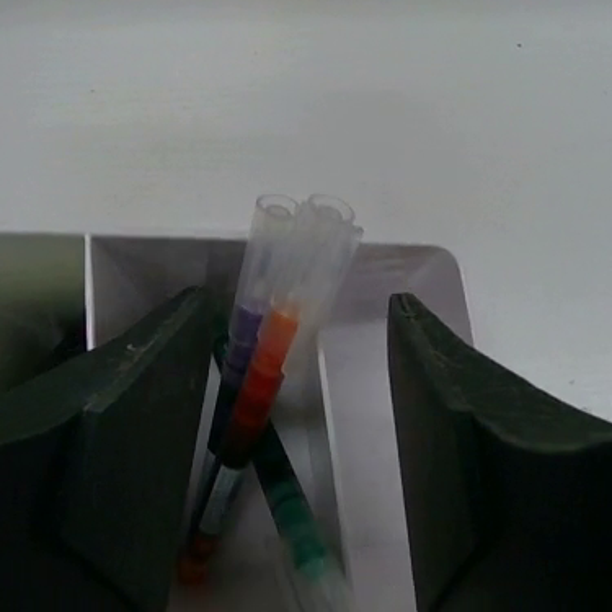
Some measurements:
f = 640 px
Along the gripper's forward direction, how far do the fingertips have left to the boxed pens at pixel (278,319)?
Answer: 0.5 cm
